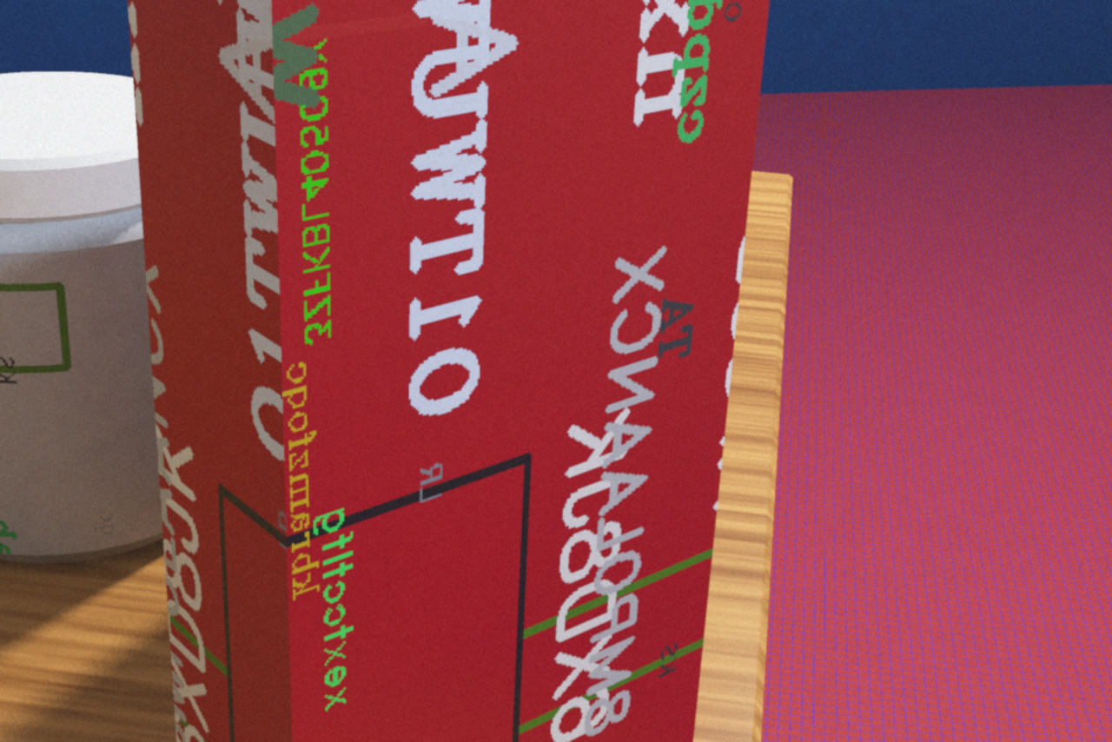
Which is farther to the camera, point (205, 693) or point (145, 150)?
point (205, 693)

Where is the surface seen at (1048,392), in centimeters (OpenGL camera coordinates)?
(79.8, -3.5, -259.4)

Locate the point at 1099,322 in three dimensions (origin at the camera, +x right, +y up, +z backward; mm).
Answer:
(976, 87, -2873)

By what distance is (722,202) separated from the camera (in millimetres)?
266

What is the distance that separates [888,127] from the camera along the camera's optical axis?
13.007 feet

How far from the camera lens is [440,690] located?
0.26 meters

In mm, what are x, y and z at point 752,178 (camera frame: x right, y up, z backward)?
(86, 85, -702)

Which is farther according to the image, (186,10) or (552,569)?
(552,569)

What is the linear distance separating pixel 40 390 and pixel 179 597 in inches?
4.82

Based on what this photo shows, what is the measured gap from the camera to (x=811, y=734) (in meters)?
1.76

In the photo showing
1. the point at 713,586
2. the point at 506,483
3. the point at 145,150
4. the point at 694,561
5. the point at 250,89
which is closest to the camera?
the point at 250,89

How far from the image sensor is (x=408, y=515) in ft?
0.80

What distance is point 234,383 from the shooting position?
9.11 inches

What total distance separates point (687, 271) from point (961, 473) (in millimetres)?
2141

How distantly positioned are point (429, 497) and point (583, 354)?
0.03 meters

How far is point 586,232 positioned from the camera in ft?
0.81

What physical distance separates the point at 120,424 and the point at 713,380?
0.17 m

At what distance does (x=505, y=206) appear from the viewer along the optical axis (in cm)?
23.5

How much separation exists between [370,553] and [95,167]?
15.5cm

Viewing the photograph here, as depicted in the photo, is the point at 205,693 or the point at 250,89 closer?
the point at 250,89

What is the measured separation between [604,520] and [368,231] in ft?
0.26

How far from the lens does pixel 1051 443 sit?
2.43 m

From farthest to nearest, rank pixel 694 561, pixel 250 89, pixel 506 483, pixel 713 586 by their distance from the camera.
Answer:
1. pixel 713 586
2. pixel 694 561
3. pixel 506 483
4. pixel 250 89
